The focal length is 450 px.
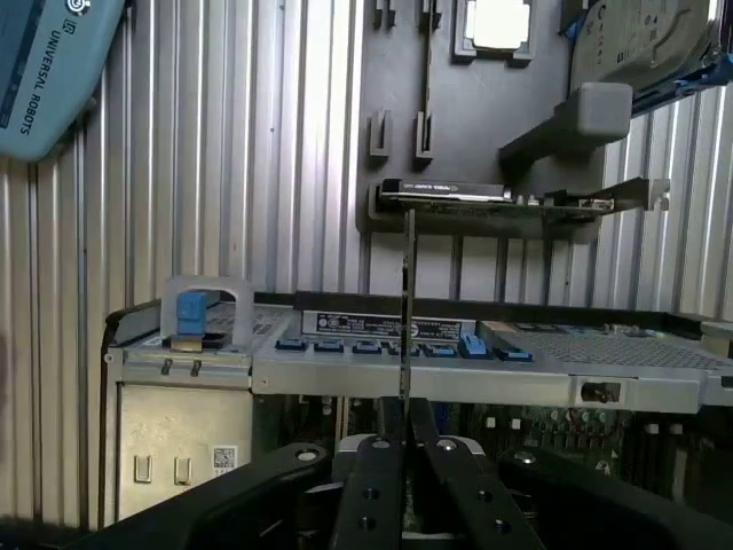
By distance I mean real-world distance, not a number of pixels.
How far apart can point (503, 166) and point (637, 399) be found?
21.6 centimetres

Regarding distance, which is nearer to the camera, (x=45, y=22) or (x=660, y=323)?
(x=45, y=22)

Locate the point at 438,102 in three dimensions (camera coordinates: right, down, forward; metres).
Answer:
(0.059, -0.145, 0.368)

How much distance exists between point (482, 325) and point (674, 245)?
0.193m

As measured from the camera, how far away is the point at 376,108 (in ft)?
1.210

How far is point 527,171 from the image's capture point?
375mm

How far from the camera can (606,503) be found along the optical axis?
8.4 centimetres

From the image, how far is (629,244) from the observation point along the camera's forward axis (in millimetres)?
390

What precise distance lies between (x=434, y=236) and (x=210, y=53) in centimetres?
24.0

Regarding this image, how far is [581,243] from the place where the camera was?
1.279ft

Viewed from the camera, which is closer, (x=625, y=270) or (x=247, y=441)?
(x=247, y=441)

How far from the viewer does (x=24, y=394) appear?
1.258 feet

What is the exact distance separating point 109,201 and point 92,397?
0.552 feet

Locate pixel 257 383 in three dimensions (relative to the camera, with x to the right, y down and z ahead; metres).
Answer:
(-0.053, 0.050, 0.218)

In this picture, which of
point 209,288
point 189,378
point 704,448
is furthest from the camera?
point 704,448

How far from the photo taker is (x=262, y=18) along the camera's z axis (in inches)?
14.47

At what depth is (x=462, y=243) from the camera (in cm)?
38.7
